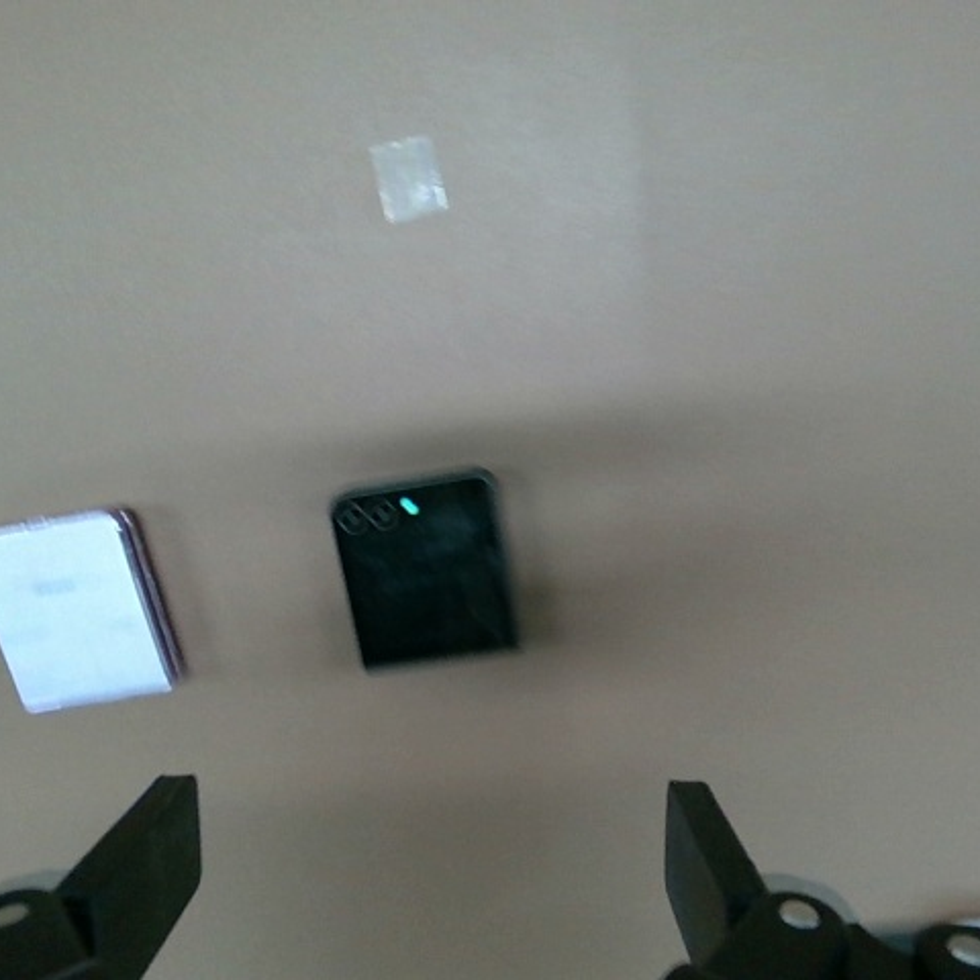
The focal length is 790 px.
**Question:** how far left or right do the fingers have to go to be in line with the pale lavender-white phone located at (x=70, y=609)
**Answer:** 174mm left

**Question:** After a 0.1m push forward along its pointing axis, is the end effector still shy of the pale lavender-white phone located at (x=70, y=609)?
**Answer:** yes

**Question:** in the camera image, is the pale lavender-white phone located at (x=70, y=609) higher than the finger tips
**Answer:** yes

